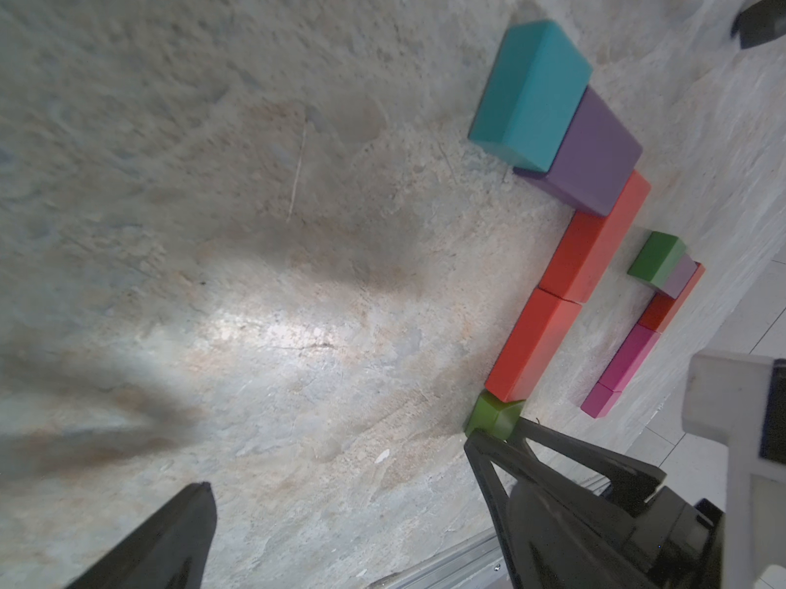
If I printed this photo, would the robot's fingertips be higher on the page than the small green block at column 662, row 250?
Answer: No.
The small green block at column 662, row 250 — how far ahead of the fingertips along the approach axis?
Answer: Approximately 14.6 cm.
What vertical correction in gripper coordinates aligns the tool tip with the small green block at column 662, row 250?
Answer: Up: 2.2 cm.
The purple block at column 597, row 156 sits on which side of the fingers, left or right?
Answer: Right.
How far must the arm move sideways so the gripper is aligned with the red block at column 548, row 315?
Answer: Right: 9.3 cm.
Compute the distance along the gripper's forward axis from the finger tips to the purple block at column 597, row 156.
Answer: Approximately 7.2 cm.
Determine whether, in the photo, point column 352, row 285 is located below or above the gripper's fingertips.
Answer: Above.
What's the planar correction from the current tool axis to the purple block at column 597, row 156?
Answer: Right: 8.8 cm / up: 8.0 cm.
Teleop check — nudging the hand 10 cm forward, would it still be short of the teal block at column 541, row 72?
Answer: No.
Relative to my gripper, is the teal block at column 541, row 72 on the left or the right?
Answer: Right.
